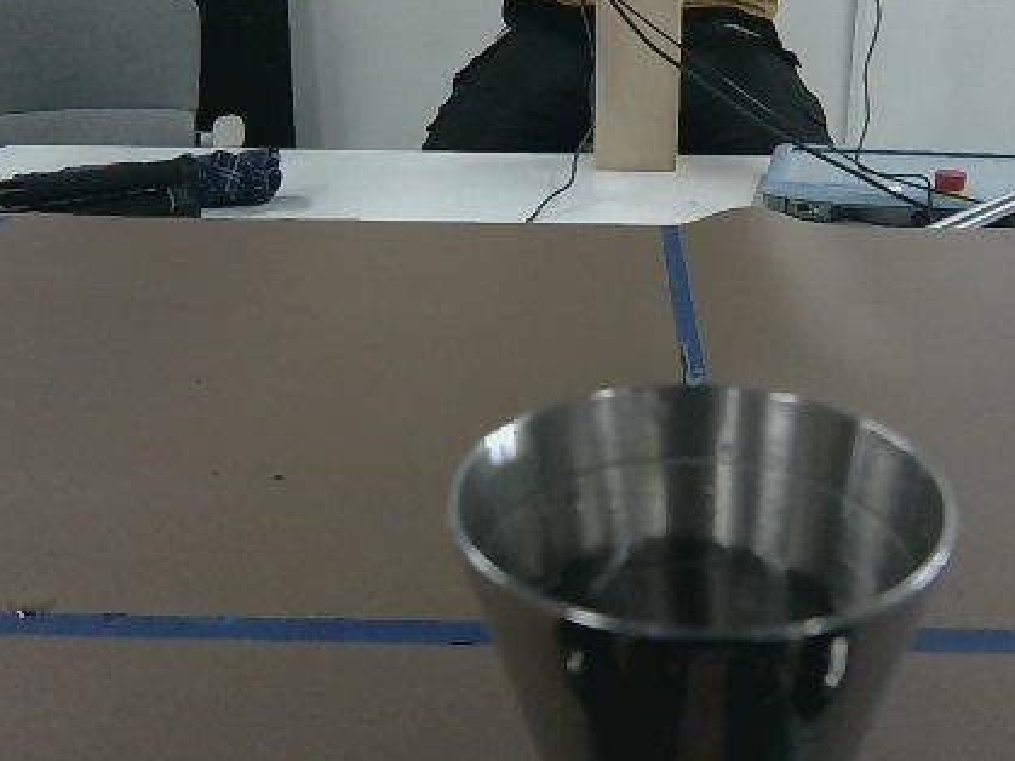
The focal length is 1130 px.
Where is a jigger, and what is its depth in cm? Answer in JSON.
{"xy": [706, 563], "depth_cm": 23.0}
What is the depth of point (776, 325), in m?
0.52
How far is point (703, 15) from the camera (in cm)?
167.2
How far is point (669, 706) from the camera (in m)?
0.17
